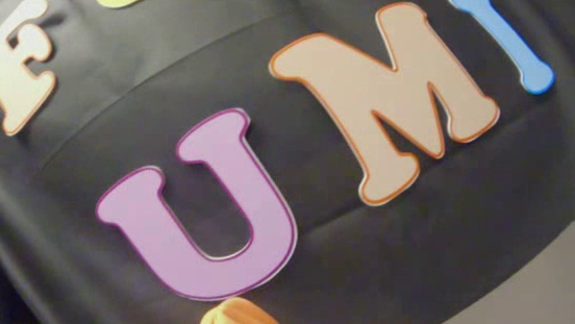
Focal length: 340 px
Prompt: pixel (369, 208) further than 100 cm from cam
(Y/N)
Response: N

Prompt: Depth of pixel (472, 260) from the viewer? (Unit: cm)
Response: Estimated at 50.7 cm.

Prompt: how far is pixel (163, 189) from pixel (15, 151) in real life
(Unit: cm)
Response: 32.9 cm or so.

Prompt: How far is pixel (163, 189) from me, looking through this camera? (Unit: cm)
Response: Approximately 50.0 cm.

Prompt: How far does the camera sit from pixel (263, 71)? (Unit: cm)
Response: 49.9 cm or so.

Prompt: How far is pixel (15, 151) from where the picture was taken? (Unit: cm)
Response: It's about 50.5 cm away.

